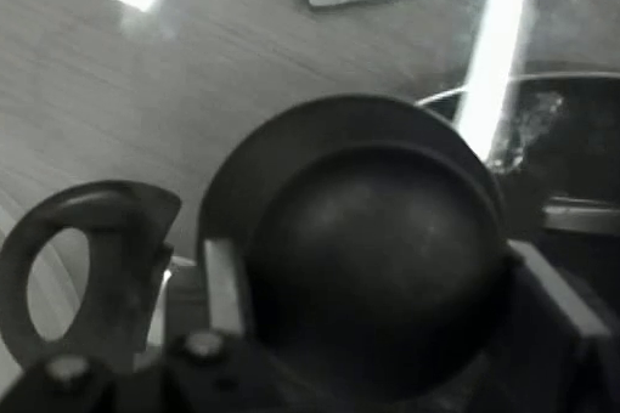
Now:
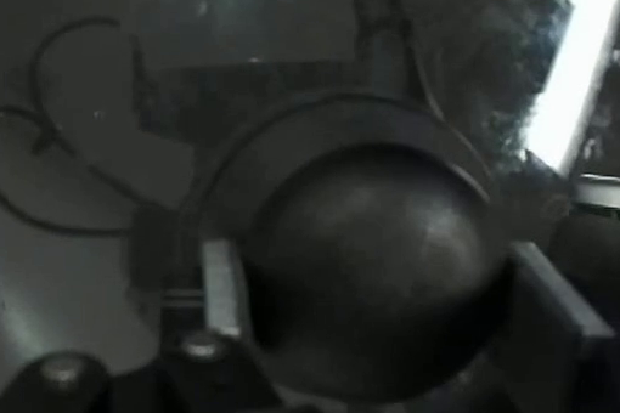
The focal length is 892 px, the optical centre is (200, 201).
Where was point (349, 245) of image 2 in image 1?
moved
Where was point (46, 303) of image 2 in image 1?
out of view
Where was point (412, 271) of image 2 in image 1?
moved
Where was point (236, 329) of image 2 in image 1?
on the gripper
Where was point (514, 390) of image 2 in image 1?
on the gripper
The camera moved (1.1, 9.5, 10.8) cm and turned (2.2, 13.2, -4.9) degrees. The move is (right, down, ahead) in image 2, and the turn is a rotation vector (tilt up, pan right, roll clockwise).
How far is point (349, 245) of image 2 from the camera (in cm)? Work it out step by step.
In image 1: it moved, so can't triangulate
Estimated depth: about 15.4 cm
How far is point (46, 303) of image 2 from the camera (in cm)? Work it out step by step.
In image 1: out of view, so can't triangulate
Estimated depth: about 21.0 cm
